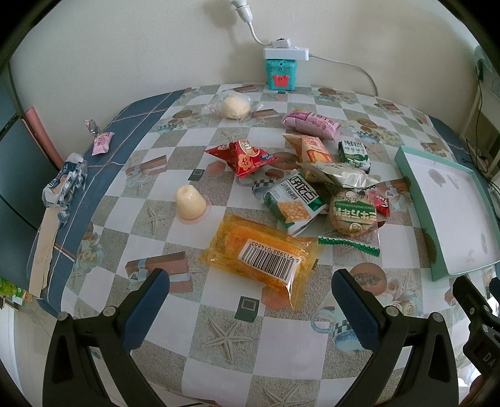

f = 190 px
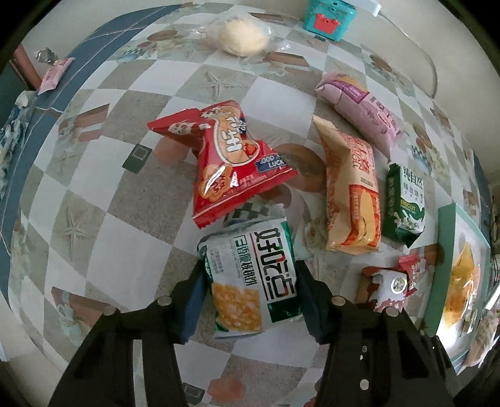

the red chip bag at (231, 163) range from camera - 9.9 cm.
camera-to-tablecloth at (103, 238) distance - 12.2 cm.
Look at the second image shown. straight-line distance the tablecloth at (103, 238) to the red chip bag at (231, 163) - 12.0 cm.
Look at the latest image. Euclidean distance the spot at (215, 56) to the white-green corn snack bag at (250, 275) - 23.7 cm.
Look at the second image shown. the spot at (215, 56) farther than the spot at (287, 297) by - 6.8 cm.
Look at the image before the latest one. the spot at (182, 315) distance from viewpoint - 17.5 cm.
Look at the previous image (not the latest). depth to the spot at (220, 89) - 47.3 cm.
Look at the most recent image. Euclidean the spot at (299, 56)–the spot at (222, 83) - 12.4 cm.
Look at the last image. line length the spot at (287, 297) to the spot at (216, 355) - 7.5 cm.
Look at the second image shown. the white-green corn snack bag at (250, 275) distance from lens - 10.3 cm.
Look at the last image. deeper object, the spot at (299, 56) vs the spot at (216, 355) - The spot at (299, 56).
